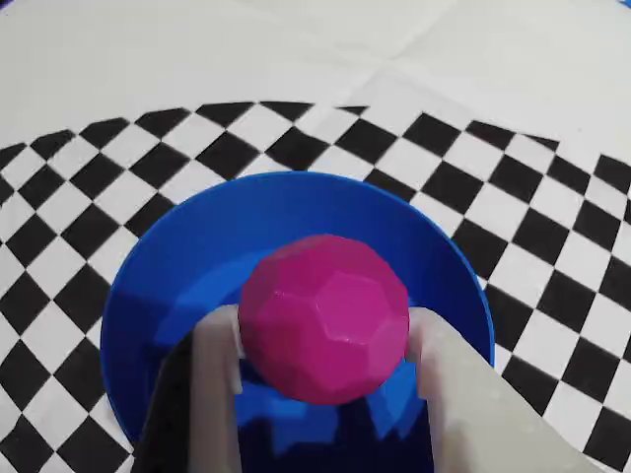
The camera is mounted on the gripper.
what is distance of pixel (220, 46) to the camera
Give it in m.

0.250

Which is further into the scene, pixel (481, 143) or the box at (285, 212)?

pixel (481, 143)

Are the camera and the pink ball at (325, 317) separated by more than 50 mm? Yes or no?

Yes

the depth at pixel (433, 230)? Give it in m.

0.148

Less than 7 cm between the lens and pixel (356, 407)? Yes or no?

No

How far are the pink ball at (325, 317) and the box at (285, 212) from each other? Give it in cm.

7.1

